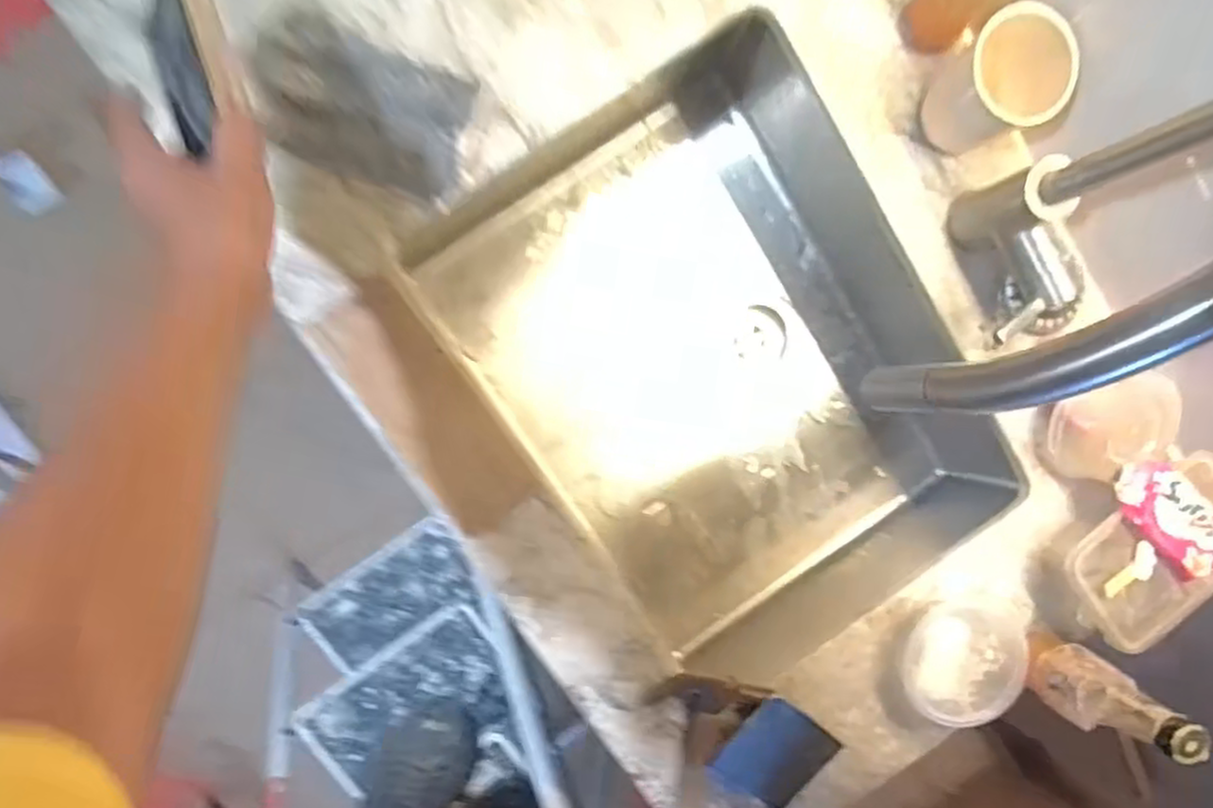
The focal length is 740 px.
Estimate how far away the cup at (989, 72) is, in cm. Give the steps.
Opposite edges: (932, 149), (1071, 26)
Real size: about 14.6 cm
Apparent size = sqrt((1071 - 932)^2 + (149 - 26)^2) = 186 px
Depth = focal length * real size / apparent size = 740 * 14.6 / 186 = 58.1 cm
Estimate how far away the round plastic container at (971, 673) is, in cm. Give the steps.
Opposite edges: (898, 665), (1029, 665)
Real size: about 12.3 cm
Apparent size = 1029 - 898 = 131 px
Depth = focal length * real size / apparent size = 740 * 12.3 / 131 = 69.5 cm
